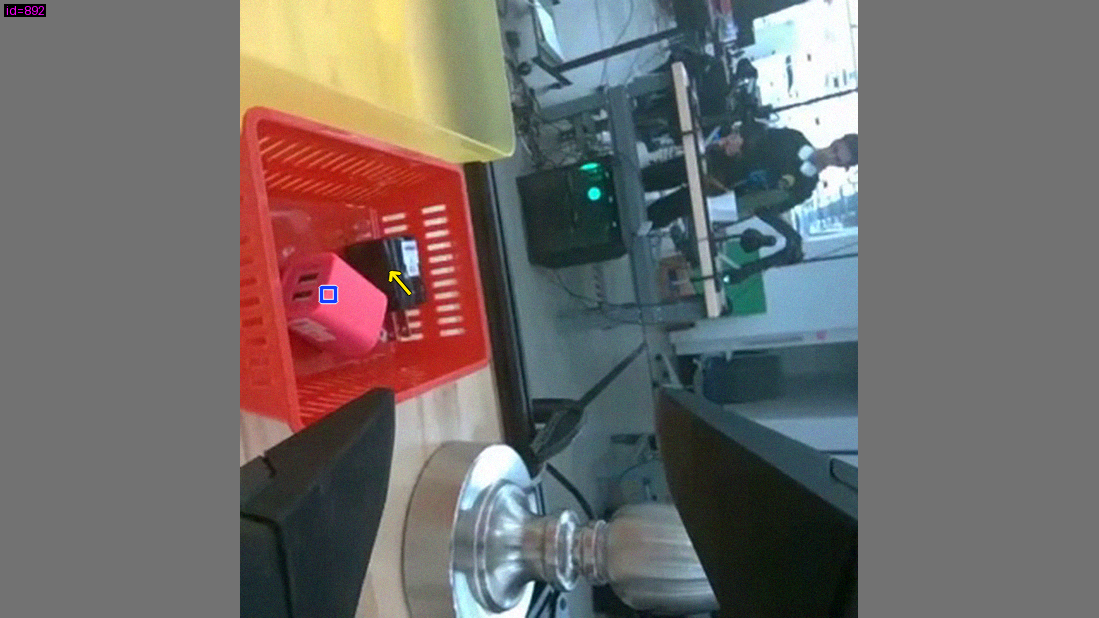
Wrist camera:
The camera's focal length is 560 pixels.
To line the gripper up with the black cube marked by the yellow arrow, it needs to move 5.4 centimetres left.
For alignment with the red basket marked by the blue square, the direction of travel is left.
